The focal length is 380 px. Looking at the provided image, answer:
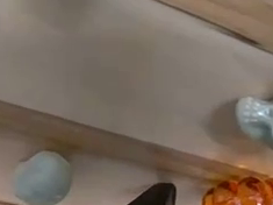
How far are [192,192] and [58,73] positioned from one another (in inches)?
1.98

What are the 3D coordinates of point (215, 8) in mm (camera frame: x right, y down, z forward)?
(14, -16, 64)

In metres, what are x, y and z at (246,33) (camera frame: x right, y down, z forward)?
(0.020, -0.012, 0.066)

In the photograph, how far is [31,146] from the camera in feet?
0.32

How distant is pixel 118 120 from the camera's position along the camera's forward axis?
86mm

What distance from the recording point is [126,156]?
0.10 metres

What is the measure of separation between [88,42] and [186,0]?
2.0 cm

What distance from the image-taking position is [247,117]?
7.2cm

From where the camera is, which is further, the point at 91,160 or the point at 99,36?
the point at 91,160

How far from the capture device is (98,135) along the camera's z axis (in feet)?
0.30

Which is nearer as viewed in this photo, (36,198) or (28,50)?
(28,50)

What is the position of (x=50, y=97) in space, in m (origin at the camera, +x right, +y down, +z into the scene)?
(-0.018, -0.001, 0.084)

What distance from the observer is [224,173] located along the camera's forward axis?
96 millimetres

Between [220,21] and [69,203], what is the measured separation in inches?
2.90

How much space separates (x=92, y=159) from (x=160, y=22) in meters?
0.04

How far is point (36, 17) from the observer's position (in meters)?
0.07

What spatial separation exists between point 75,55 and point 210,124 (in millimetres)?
32

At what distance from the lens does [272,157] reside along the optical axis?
0.09 meters

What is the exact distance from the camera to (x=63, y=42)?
2.89 inches

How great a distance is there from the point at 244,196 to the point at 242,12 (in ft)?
0.16
